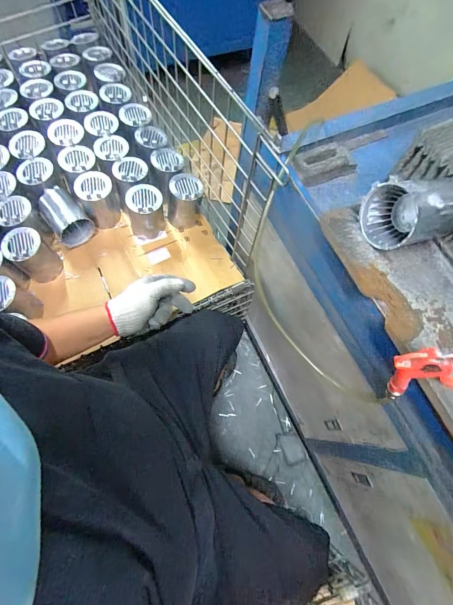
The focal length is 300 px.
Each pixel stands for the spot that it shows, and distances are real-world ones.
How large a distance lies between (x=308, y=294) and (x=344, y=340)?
0.12 meters

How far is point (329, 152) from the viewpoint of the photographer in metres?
0.69

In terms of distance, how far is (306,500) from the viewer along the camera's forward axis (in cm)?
106.2

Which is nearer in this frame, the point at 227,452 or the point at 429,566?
the point at 429,566

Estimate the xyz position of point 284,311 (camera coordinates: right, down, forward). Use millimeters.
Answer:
(151, 25, 811)

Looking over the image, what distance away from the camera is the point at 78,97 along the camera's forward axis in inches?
31.95

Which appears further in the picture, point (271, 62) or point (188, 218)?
point (188, 218)

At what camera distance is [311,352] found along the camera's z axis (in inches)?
29.06

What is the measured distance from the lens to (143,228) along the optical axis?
81.7 centimetres

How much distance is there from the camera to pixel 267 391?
119.3 centimetres

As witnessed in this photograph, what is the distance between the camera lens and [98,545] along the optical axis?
251 mm

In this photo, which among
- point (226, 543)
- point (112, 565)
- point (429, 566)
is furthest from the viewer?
point (429, 566)

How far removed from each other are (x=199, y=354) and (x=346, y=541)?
33.88 inches

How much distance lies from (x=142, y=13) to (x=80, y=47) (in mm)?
457

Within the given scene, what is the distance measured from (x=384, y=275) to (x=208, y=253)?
47.0cm

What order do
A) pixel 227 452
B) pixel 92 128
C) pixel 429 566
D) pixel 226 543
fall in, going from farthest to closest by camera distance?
1. pixel 227 452
2. pixel 92 128
3. pixel 429 566
4. pixel 226 543

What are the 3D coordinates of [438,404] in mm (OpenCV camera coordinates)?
(272, 134, 403)

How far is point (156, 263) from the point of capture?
2.620 feet

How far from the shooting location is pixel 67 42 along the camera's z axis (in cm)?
96.0

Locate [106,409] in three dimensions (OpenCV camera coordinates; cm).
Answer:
(-15.4, 13.7, 37.2)

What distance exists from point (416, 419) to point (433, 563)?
1.178ft

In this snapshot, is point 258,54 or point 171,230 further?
point 171,230

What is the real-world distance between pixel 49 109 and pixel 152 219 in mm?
387
